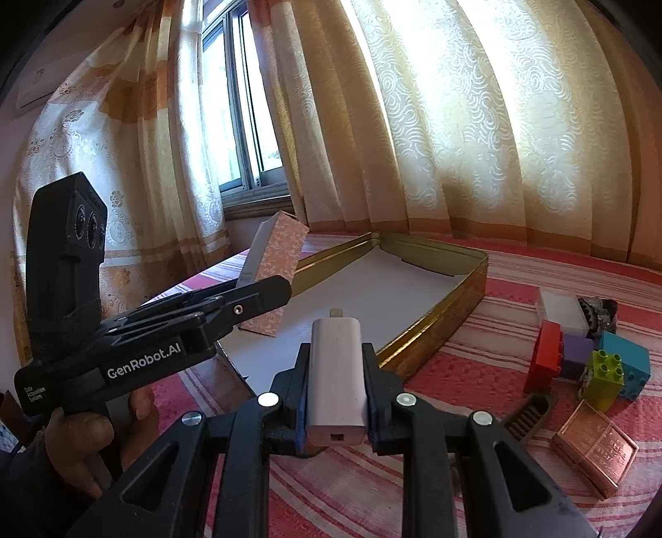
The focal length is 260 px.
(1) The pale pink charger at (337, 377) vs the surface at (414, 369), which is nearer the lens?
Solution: The pale pink charger at (337, 377)
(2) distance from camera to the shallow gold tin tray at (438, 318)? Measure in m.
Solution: 0.190 m
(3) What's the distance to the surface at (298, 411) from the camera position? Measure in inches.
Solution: 2.9 in
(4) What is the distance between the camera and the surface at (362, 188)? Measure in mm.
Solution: 541 mm
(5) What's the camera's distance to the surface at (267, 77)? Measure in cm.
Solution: 50.1 cm
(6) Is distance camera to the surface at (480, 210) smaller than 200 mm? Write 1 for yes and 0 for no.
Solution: 0
